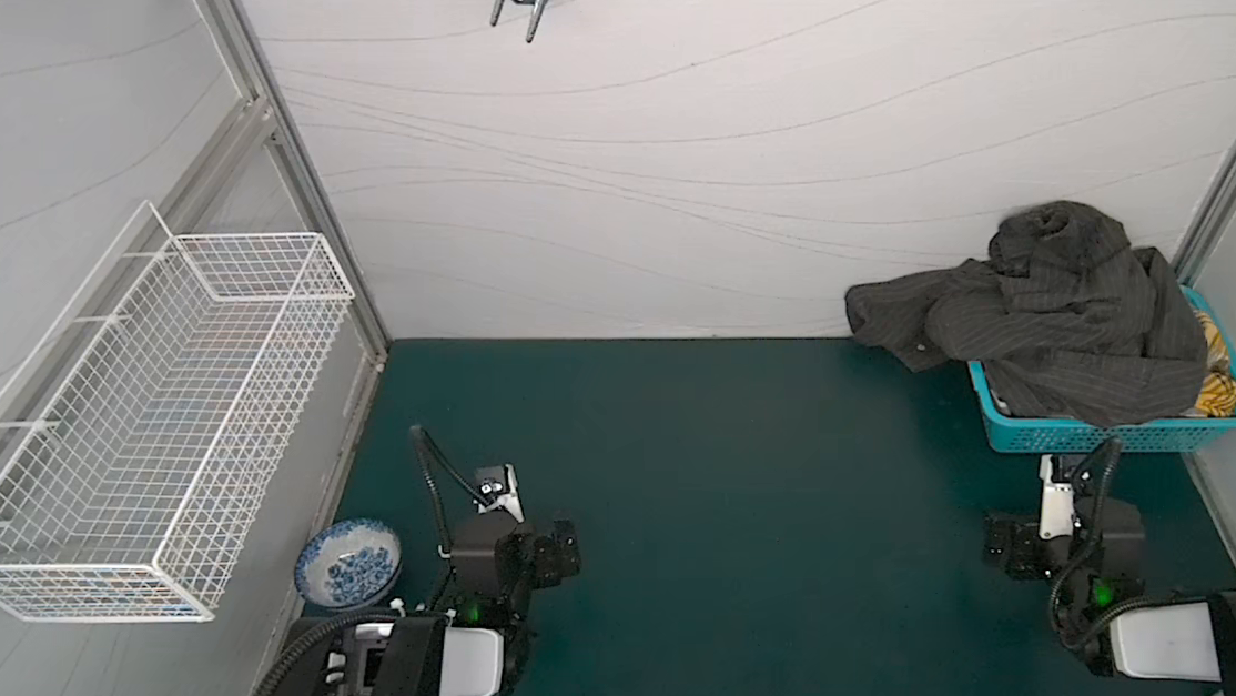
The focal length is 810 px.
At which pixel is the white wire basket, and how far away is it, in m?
(129, 466), 0.698 m
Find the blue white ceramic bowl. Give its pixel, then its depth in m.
(350, 566), 0.980 m
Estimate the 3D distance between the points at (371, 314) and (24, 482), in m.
0.64
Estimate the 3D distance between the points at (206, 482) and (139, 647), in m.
0.27
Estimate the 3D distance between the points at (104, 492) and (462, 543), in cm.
29.0
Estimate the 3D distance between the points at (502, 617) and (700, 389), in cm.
53.4
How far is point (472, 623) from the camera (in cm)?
75.7
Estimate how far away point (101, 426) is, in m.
0.68
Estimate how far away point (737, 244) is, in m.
1.15
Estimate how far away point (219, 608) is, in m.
0.61
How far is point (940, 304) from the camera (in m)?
1.16
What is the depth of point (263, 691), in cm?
45.5
